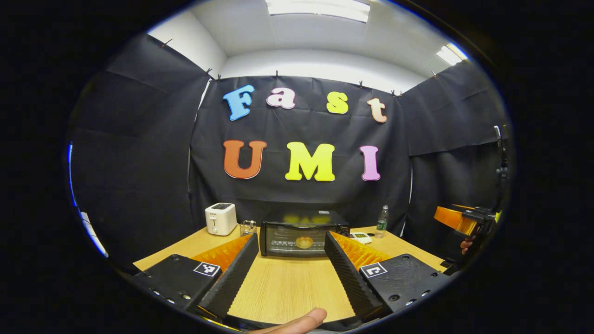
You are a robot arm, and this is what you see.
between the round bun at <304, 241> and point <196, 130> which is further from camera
point <196, 130>
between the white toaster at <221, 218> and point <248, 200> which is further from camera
point <248, 200>
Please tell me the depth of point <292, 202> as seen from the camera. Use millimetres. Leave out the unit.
895
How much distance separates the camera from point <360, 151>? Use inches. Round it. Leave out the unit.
38
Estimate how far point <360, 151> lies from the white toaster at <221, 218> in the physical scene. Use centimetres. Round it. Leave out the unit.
96
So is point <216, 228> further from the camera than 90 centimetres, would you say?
No.
